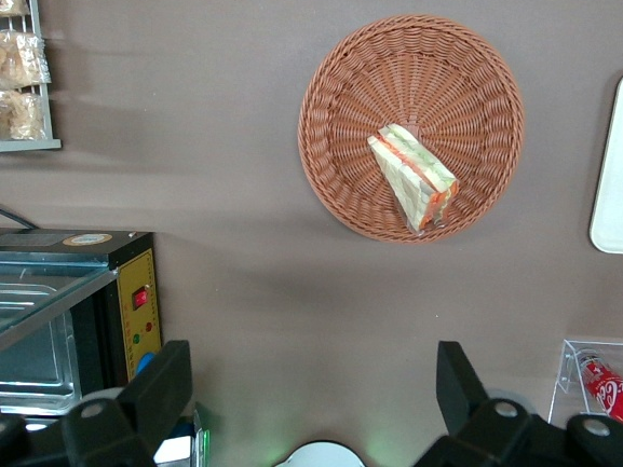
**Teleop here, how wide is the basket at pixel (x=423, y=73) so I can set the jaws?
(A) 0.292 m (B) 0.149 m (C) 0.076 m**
(A) 0.292 m

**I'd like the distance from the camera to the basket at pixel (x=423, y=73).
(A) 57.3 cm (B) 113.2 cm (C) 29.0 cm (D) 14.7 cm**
(A) 57.3 cm

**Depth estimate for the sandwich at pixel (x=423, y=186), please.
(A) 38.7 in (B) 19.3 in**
(B) 19.3 in

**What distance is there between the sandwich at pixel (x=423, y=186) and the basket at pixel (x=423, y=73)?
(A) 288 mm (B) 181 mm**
(B) 181 mm

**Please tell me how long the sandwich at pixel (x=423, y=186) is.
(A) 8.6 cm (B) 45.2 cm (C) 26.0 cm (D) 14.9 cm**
(D) 14.9 cm

